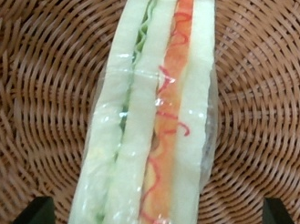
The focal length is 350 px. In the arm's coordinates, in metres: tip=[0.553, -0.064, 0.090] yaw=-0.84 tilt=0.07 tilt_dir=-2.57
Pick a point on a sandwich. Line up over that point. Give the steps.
Sandwich: at (148, 148)
Where the gripper would land: (161, 203)
Error right in the image ≈ -0.003 m
Error up in the image ≈ 0.031 m
Image right, in the arm's axes = (cos(yaw), sin(yaw)) = (cos(-0.84), sin(-0.84)) = (0.667, -0.745)
Image up, in the arm's axes = (-sin(yaw), cos(yaw)) = (0.745, 0.667)
Move = error right × image right + error up × image up = -0.003 × (0.667, -0.745) + 0.031 × (0.745, 0.667) = (0.021, 0.023) m
Goal = tip + move = (0.553, -0.064) + (0.021, 0.023) = (0.574, -0.041) m
Distance to move = √(0.021² + 0.023²) = 0.031 m
Already lined up (within 0.02 m)? 0.031 ≥ 0.02, so no
